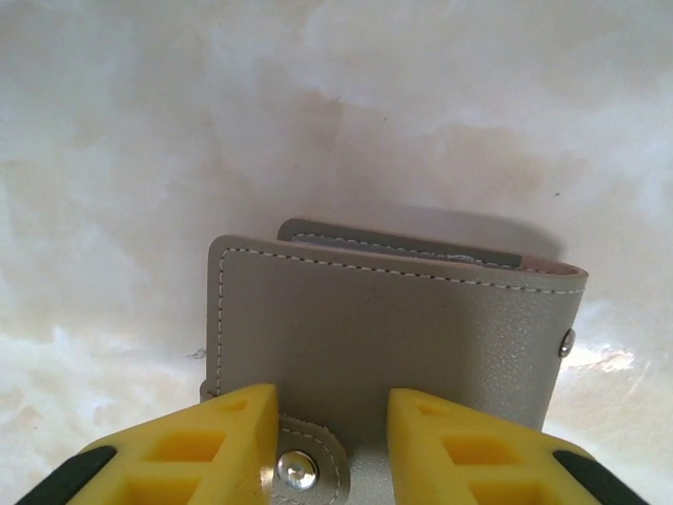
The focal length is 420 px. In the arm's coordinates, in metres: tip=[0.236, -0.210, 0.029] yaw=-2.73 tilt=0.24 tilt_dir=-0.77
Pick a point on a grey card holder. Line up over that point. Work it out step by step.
Grey card holder: pixel (400, 337)
Where the gripper would land: (333, 407)
Error right in the image ≈ 0.014 m
Error up in the image ≈ 0.019 m
Image right, in the arm's axes = (cos(yaw), sin(yaw)) = (cos(-2.73), sin(-2.73)) = (-0.916, -0.400)
Image up, in the arm's axes = (-sin(yaw), cos(yaw)) = (0.400, -0.916)
Move = error right × image right + error up × image up = 0.014 × (-0.916, -0.400) + 0.019 × (0.400, -0.916) = (-0.005, -0.023) m
Goal = tip + move = (0.236, -0.210) + (-0.005, -0.023) = (0.231, -0.233) m
Distance to move = √((-0.005)² + (-0.023)²) = 0.024 m
Lined up already (within 0.02 m)? 0.024 ≥ 0.02, so no
